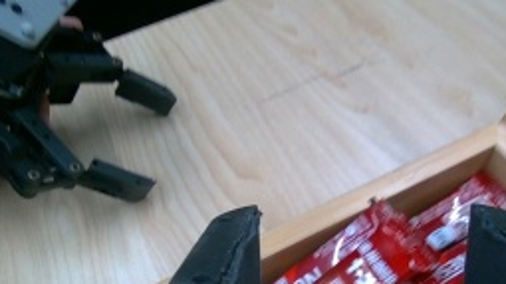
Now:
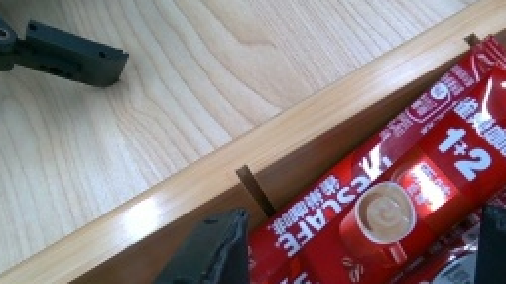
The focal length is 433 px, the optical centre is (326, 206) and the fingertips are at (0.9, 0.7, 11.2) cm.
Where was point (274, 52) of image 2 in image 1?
[262, 185]
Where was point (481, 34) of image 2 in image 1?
[379, 198]
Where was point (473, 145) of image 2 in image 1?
[366, 270]
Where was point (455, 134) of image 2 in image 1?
[357, 262]
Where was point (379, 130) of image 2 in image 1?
[316, 252]
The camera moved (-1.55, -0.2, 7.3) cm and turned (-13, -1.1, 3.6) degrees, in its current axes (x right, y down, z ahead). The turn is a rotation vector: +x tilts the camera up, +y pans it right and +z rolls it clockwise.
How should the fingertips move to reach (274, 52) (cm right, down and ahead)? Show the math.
In image 1: (262, 185)
Lens distortion: small
Without the rotation = (262, 185) rotated by (13, 1.1, -3.6) degrees = (264, 88)
Disparity in y = 88 − 52 = 36 px
Pixels from centre = 88 − 206 = -118 px
Depth = (focal length × move down − pixels from centre × move ahead) ÷ disparity = (433 × (-0.2) − (-118) × 7.3) ÷ 36 = (-86.6 − (-861.4)) ÷ 36 = 774.8 ÷ 36 = 21.5 cm
Right of the camera = (x − centre x) × depth ÷ focal length = (274 − 326) × 21.5 ÷ 433 = -2.6 cm
Down from the camera = (y − centre y) × depth ÷ focal length = (52 − 206) × 21.5 ÷ 433 = -7.6 cm
From the fingertips = (right, down, depth) − fingertips = (-2.6, -7.6, 21.5) − (0.9, 0.7, 11.2) = (-3.5, -8.3, 10.3) cm
Is that point where the fingertips would close? no
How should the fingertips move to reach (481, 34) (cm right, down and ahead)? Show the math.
In image 1: (379, 198)
Lens distortion: small
Without the rotation = (379, 198) rotated by (13, 1.1, -3.6) degrees = (386, 94)
Disparity in x = 386 − 481 = -95 px
Pixels from centre = 386 − 326 = 60 px
Depth = (focal length × move right − pixels from centre × move ahead) ÷ disparity = (433 × (-1.55) − 60 × 7.3) ÷ (-95) = (-671.15 − 438) ÷ (-95) = -1109.15 ÷ (-95) = 11.7 cm
Right of the camera = (x − centre x) × depth ÷ focal length = (481 − 326) × 11.7 ÷ 433 = 4.2 cm
Down from the camera = (y − centre y) × depth ÷ focal length = (34 − 206) × 11.7 ÷ 433 = -4.6 cm
From the fingertips = (right, down, depth) − fingertips = (4.2, -4.6, 11.7) − (0.9, 0.7, 11.2) = (3.3, -5.3, 0.5) cm
Is that point where the fingertips would close? no
